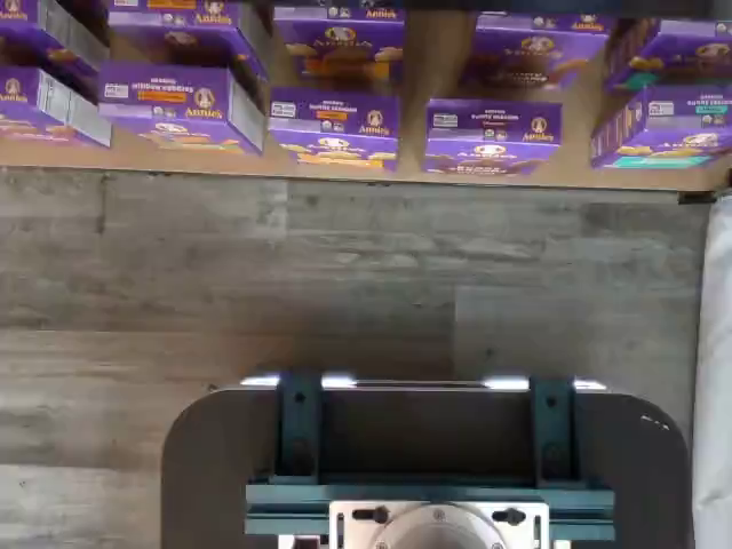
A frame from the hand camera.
How far is the dark mount near x=423, y=459 located from the point at x=643, y=311? (Unit: cm) Roughly is fine. Answer in a sentence.
Answer:
Between the dark mount near x=423, y=459 and the point at x=643, y=311, the distance is 49 cm.
At what distance from the camera does the dark mount near x=423, y=459 appear? (Unit: cm) Roughly is fine. Answer in a sentence.
Answer:
The camera sees the dark mount near x=423, y=459 at a depth of 68 cm.
distance camera the point at x=301, y=221
(Unit: cm) Roughly is fine. Answer in a sentence.
Answer:
From the viewpoint of this photo, the point at x=301, y=221 is 102 cm away.
What's the z-distance of the point at x=685, y=206 from the camera? (Unit: cm) Roughly is fine. Tell me briefly.
Answer:
The depth at the point at x=685, y=206 is 100 cm.
In terms of distance from the camera, by what margin does the point at x=134, y=50 exceed the point at x=225, y=527? (Unit: cm) Roughly is fine. Answer in a sentence.
Answer:
The front-to-back separation from the point at x=225, y=527 back to the point at x=134, y=50 is 26 cm.
What distance is the point at x=82, y=254 from the camera at? (Unit: cm) Roughly is fine. Answer in a sentence.
Answer:
From the lens, the point at x=82, y=254 is about 103 cm away.
dist the point at x=225, y=527 to the point at x=82, y=254? (Unit: cm) Roughly is fine. Answer in a sentence.
Answer:
The distance of the point at x=225, y=527 from the point at x=82, y=254 is about 54 cm.
From this vantage point, how far off is the point at x=643, y=311? (Unit: cm) Roughly is fine. Answer in a sentence.
Answer:
Measured from the camera, the point at x=643, y=311 is 100 cm away.
